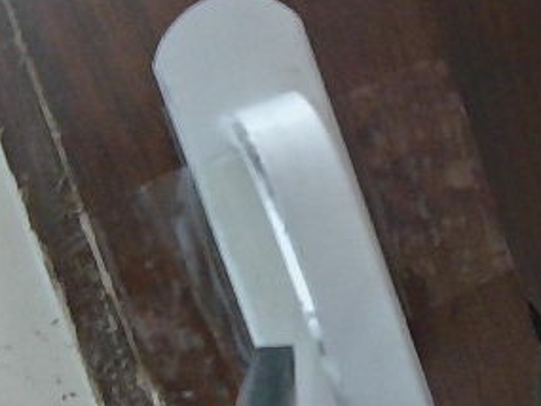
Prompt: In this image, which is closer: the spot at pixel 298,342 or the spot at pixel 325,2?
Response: I'd say the spot at pixel 298,342.

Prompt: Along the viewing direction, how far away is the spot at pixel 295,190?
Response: 16.4 cm.

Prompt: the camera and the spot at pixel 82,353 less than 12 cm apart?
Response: no

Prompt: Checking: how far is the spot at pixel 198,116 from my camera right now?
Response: Roughly 19.0 cm from the viewpoint.

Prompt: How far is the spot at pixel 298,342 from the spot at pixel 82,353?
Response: Close to 6.6 cm.

